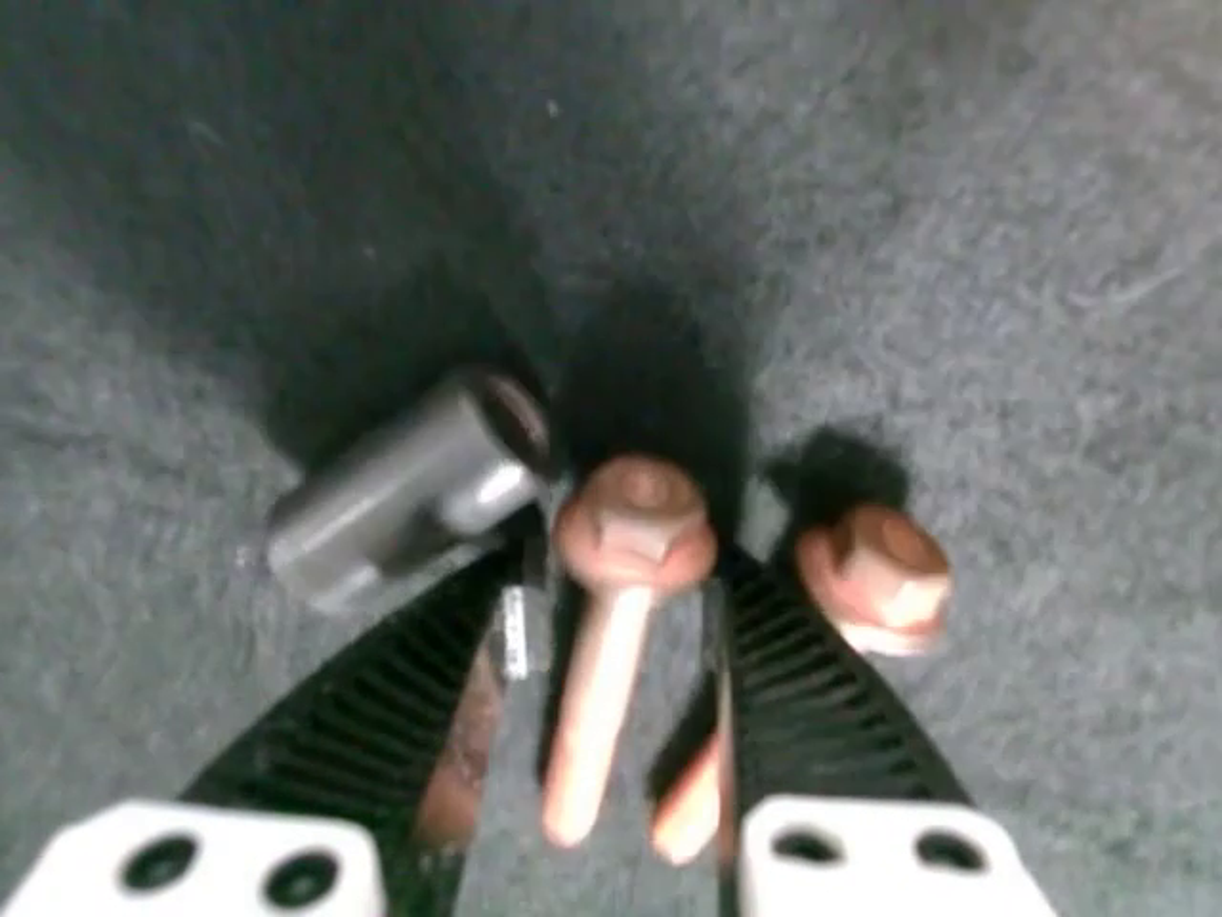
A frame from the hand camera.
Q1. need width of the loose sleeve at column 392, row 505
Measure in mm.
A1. 18

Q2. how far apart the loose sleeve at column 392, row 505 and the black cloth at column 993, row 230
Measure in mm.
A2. 79

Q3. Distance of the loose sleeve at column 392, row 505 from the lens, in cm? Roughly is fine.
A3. 11

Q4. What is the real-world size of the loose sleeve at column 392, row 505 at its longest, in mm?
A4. 43

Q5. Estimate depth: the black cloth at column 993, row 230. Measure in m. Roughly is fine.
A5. 0.10

